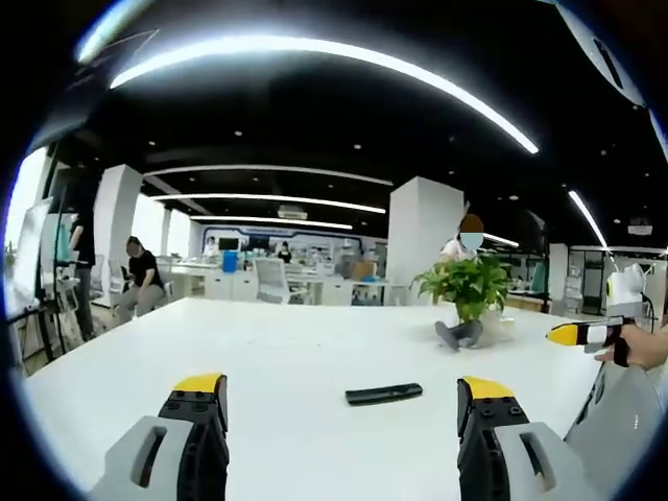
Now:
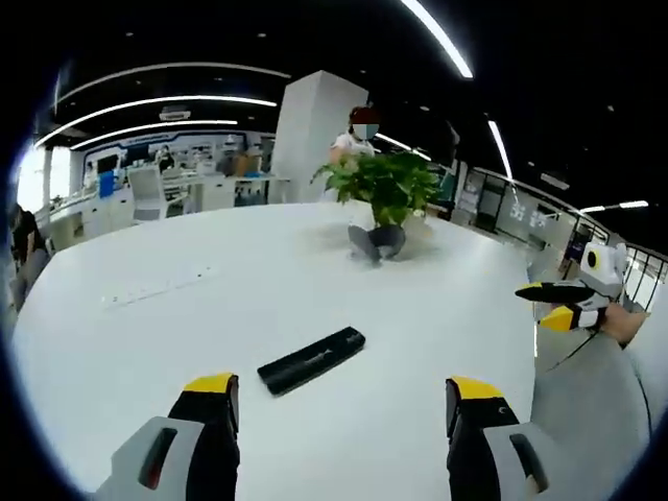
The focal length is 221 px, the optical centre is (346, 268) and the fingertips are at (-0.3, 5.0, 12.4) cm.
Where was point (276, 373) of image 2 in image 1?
[356, 395]
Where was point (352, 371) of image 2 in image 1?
[409, 406]
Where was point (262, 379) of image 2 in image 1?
[346, 396]
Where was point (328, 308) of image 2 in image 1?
[403, 374]
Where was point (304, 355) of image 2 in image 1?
[378, 390]
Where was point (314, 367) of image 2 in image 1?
[383, 398]
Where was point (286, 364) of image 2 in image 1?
[364, 393]
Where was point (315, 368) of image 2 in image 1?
[383, 399]
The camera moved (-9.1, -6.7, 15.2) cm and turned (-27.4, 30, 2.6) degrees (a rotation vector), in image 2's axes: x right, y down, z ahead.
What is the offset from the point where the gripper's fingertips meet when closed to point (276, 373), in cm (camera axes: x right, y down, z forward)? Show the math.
Match in image 1: (356, 395)
Lens distortion: too large to triangulate
Depth ≈ 21.5 cm
Right of the camera ≈ -7.7 cm
Down from the camera ≈ 11.6 cm
Offset = (right, down, depth) − fingertips = (-7.7, 11.6, 21.5) − (-0.3, 5.0, 12.4) = (-7.4, 6.6, 9.1) cm
Would closing now pinch that exact spot? no
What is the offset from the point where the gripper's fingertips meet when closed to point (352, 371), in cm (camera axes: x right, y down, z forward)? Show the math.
Match in image 1: (409, 406)
Lens distortion: too large to triangulate
Depth ≈ 25.2 cm
Right of the camera ≈ 0.8 cm
Down from the camera ≈ 12.7 cm
Offset = (right, down, depth) − fingertips = (0.8, 12.7, 25.2) − (-0.3, 5.0, 12.4) = (1.1, 7.7, 12.8) cm
Would closing now pinch that exact spot? no
